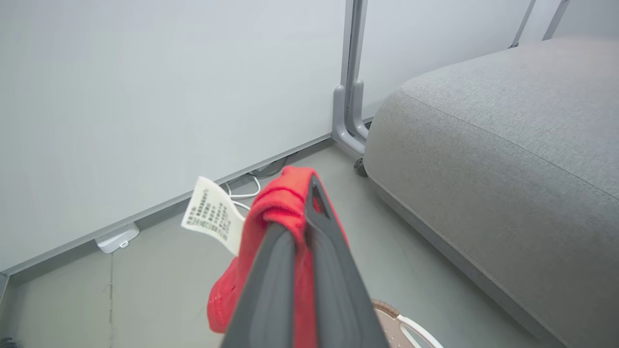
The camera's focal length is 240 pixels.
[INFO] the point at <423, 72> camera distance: 93 cm
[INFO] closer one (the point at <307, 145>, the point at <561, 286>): The point at <561, 286>
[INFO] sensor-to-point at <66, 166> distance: 45 cm
